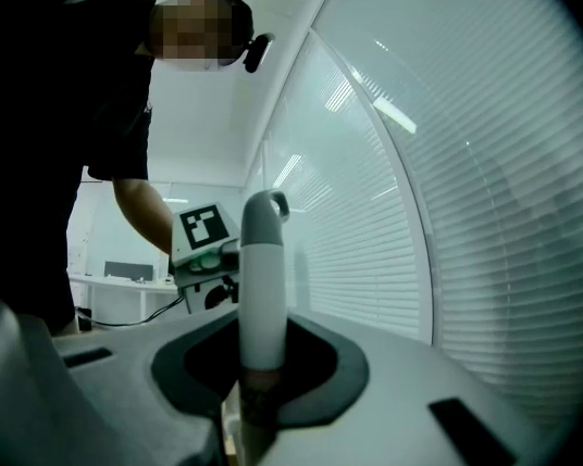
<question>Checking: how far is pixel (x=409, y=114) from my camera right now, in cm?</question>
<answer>Looks like 33.2 centimetres.</answer>
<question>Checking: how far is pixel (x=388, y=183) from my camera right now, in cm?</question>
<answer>Looks like 42.5 centimetres.</answer>
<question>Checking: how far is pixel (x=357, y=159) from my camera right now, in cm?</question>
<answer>Looks like 52.5 centimetres.</answer>
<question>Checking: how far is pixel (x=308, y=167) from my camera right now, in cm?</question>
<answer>Looks like 81.4 centimetres.</answer>
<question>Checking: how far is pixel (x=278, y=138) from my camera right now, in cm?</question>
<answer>Looks like 117.8 centimetres.</answer>
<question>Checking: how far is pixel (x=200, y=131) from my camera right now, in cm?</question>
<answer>Looks like 210.1 centimetres.</answer>
